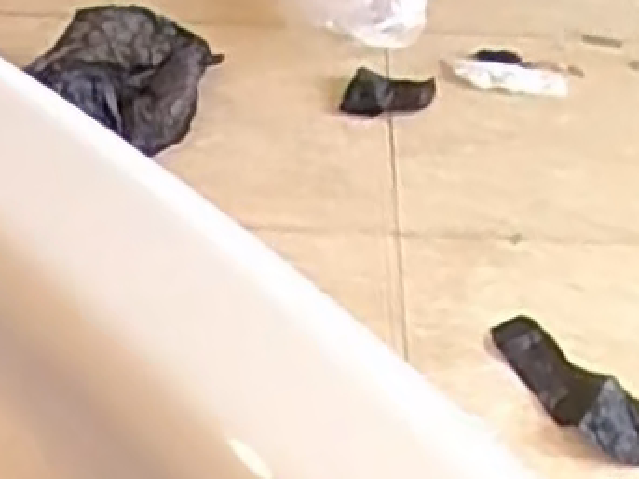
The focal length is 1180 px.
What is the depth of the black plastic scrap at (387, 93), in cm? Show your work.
Edge pixels: (344, 90), (431, 103)
Physical size ≈ 8.9 cm
Apparent size = √((431 - 344)² + (103 - 90)²) = 88 px
Distance from the camera = focal length × physical size / apparent size = 1180 × 8.9 / 88 = 119.3 cm
